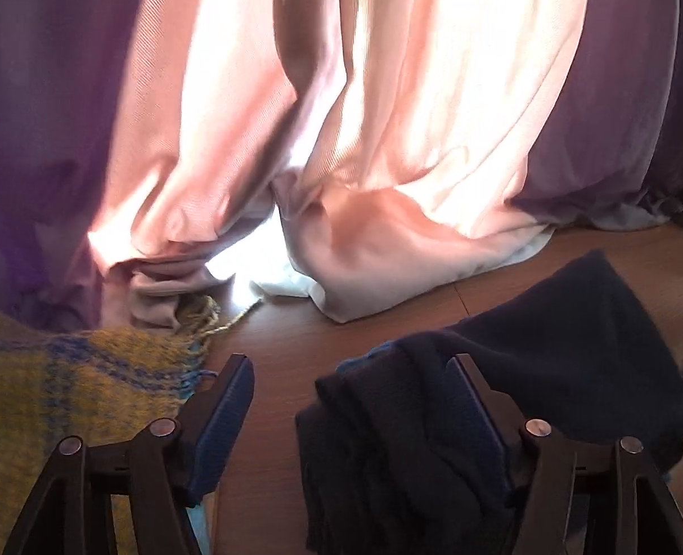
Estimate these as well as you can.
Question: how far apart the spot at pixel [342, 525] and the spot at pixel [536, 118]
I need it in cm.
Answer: 35.2 centimetres

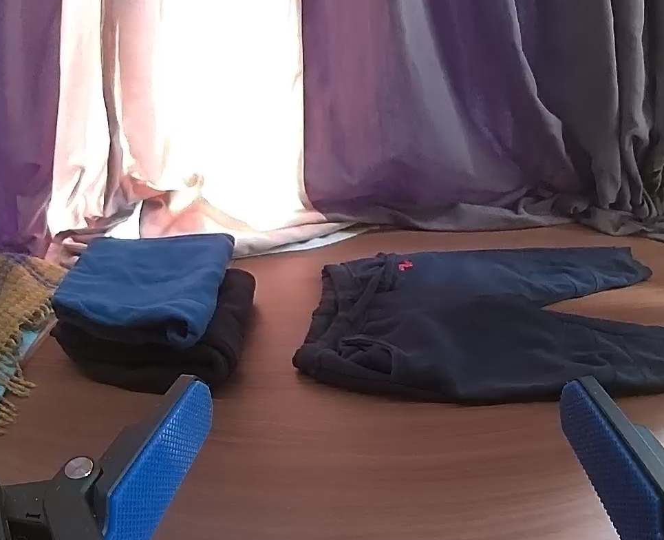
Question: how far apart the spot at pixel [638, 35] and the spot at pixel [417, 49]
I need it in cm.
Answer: 36.0 centimetres

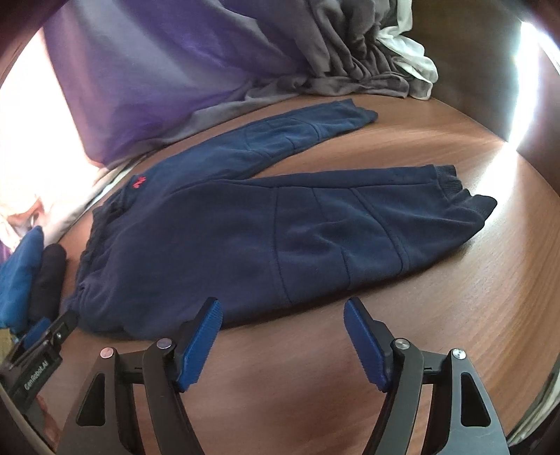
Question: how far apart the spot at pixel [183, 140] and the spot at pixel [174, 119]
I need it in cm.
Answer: 6.3 centimetres

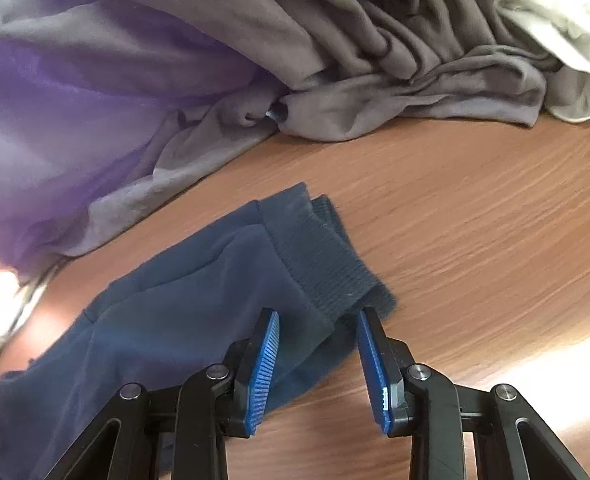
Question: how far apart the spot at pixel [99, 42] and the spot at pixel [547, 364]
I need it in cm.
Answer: 34.1 centimetres

